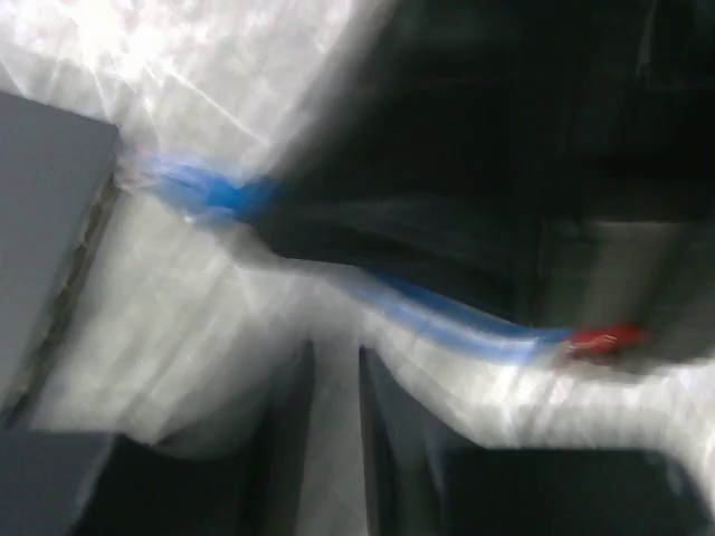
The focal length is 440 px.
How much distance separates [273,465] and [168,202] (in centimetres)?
9.5

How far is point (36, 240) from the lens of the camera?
0.13m

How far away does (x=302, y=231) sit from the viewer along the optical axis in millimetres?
108

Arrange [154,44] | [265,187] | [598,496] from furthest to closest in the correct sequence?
[154,44], [265,187], [598,496]

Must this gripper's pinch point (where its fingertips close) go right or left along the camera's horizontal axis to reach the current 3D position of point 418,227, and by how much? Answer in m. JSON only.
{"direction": "right", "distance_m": 0.018}

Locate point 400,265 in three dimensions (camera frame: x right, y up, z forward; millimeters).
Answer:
(10, 1, 102)

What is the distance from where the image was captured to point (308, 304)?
6.20 inches

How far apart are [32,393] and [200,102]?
0.11m

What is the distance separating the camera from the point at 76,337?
0.13 meters

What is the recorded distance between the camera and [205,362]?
0.14 metres

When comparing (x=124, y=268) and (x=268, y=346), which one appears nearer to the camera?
(x=268, y=346)

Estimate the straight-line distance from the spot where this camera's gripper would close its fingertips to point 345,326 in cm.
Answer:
0.8

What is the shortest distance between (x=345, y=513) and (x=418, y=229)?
0.09 meters

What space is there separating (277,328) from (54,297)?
70 millimetres

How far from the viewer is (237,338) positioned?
14.6cm

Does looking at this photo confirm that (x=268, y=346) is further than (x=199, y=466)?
Yes

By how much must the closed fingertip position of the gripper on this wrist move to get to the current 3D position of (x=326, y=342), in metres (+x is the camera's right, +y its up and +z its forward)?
(-0.004, -0.007, 0.002)

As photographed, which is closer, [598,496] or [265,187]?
[598,496]

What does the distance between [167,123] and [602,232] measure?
0.497 ft

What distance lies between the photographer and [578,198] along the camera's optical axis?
60mm

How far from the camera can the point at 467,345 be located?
0.17m

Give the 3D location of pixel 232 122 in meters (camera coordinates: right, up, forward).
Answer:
(-0.047, 0.057, 0.168)

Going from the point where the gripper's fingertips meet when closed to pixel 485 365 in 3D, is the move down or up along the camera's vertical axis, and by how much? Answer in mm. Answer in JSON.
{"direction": "down", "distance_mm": 20}

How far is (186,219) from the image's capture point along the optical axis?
151 mm

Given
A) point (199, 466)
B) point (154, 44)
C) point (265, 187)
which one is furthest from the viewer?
point (154, 44)

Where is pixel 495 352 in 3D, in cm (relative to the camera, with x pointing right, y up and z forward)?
(5.6, -3.3, 17.5)

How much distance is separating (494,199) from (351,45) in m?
0.16
